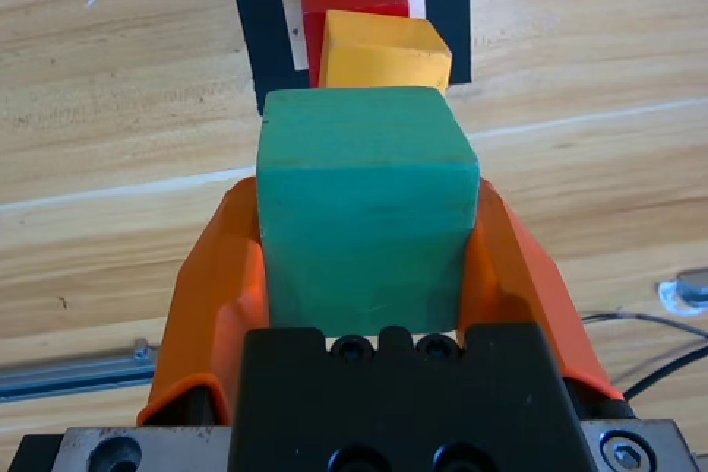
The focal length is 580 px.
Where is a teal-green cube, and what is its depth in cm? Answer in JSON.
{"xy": [366, 171], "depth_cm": 10.6}
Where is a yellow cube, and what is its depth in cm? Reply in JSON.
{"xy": [372, 48], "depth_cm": 18.0}
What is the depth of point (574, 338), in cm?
8.9
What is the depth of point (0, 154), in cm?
28.3
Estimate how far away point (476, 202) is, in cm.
11.1
